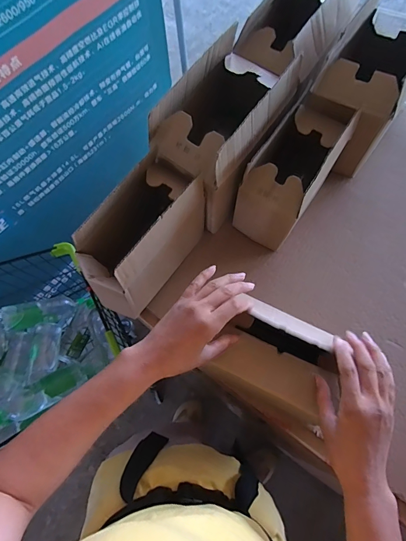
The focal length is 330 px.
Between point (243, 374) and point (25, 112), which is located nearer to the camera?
point (243, 374)

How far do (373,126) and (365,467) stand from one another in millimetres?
452

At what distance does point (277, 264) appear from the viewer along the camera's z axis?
0.592 metres

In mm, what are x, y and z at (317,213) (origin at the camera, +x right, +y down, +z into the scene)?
(209, -104, 609)

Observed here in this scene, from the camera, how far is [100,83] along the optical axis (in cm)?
69.3

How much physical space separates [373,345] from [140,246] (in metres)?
0.294

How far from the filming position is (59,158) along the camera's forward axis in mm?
753

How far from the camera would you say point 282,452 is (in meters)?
1.068

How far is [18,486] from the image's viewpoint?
314mm

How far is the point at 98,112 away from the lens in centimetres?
74.2

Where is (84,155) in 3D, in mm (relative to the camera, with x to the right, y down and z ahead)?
(-284, -275, 801)

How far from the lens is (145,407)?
1.211 meters

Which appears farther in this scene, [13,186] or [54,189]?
[54,189]

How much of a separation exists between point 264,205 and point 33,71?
0.467 metres

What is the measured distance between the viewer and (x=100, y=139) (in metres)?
0.796

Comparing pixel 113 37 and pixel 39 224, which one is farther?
pixel 39 224

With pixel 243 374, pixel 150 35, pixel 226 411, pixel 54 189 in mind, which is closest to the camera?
pixel 243 374

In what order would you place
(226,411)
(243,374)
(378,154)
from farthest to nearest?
(226,411)
(378,154)
(243,374)

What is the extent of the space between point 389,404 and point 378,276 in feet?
0.890

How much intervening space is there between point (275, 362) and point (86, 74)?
641 mm

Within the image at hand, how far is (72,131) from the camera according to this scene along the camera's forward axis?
2.394 feet

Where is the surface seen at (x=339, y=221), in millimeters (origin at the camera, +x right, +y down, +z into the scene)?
(248, -89, 605)

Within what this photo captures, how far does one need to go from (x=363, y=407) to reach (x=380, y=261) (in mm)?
319
